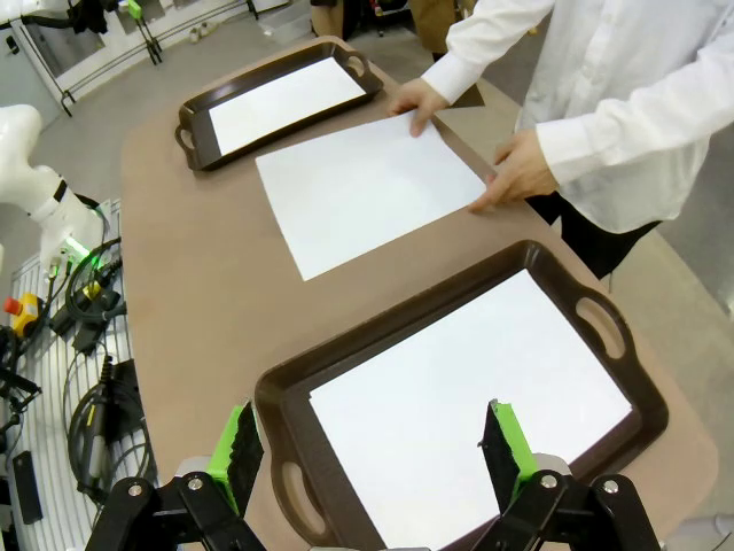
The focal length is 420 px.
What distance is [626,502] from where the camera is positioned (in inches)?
2.92

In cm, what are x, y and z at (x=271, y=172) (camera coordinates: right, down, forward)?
(-16.4, -19.4, 66.9)

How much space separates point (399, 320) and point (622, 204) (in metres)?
0.430

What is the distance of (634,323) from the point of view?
4.100ft

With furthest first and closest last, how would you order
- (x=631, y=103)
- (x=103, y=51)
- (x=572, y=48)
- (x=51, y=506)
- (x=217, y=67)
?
1. (x=103, y=51)
2. (x=217, y=67)
3. (x=51, y=506)
4. (x=572, y=48)
5. (x=631, y=103)

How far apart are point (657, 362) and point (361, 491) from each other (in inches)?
14.57

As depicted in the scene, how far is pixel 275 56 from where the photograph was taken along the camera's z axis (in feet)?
2.948

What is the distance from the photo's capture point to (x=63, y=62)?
9.974 feet

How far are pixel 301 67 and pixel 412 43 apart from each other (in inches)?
82.70

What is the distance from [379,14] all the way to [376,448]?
9.985 feet

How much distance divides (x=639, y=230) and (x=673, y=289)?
942mm

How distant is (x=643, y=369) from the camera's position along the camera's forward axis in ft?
1.242

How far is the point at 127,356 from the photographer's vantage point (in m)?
0.696

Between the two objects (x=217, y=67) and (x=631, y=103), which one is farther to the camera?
(x=217, y=67)

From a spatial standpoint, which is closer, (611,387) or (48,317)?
(611,387)

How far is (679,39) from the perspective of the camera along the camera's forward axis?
33.6cm

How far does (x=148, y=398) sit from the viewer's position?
489mm

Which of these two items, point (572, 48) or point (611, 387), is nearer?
point (611, 387)

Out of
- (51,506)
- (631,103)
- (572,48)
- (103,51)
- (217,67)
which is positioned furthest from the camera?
(103,51)

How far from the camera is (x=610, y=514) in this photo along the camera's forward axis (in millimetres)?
72

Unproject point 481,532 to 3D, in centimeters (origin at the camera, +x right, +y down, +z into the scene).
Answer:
(11.1, 23.9, 34.7)

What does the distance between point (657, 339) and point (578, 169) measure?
1.129m

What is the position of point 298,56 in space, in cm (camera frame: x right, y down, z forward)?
(-16.0, -53.2, 84.6)
